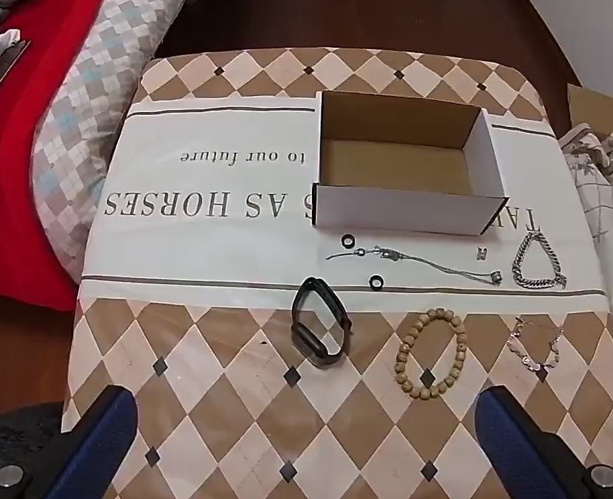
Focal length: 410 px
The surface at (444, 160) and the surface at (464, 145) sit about 3.4 centimeters from each other.
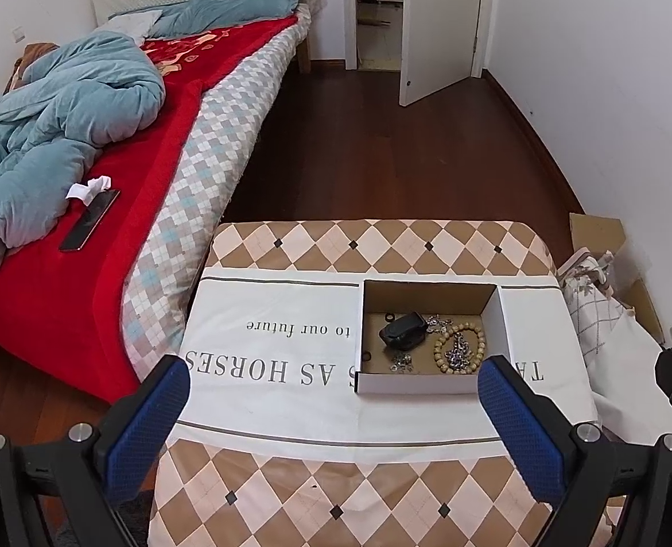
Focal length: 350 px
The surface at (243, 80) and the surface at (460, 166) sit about 97.0 centimeters from each other.
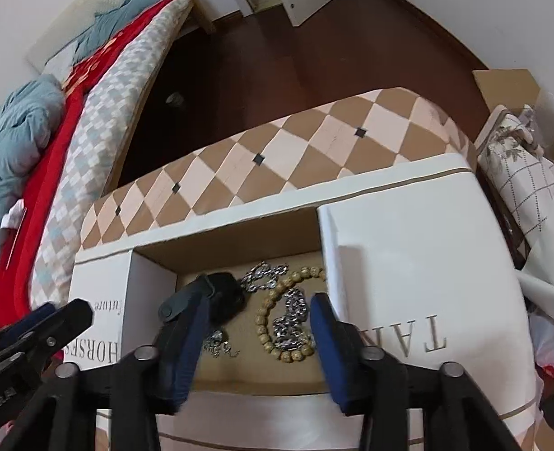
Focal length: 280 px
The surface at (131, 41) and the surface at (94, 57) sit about 60.2 centimeters from each other.
